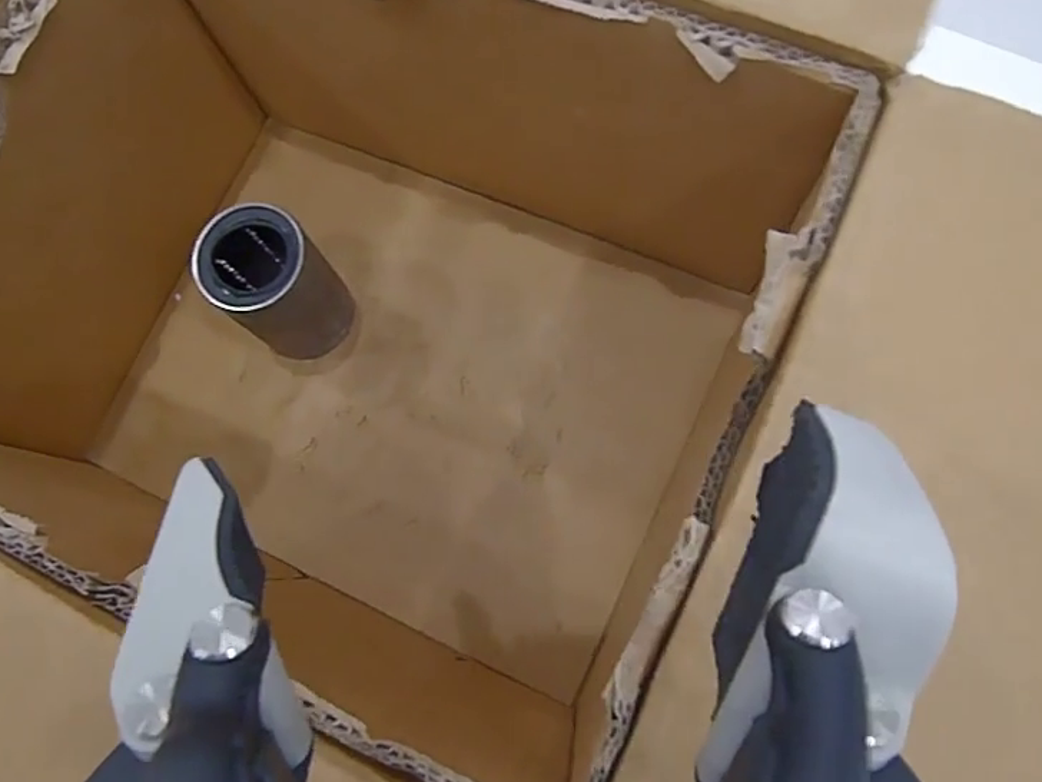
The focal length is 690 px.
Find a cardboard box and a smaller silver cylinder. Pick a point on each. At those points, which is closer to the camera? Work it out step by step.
Cardboard box: pixel (558, 29), depth ~ 22.3 cm
Smaller silver cylinder: pixel (292, 322), depth ~ 31.2 cm
Depths: 22.3 < 31.2
Closer: cardboard box
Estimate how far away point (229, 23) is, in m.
0.310
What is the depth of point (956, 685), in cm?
15.3
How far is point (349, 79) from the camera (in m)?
0.311
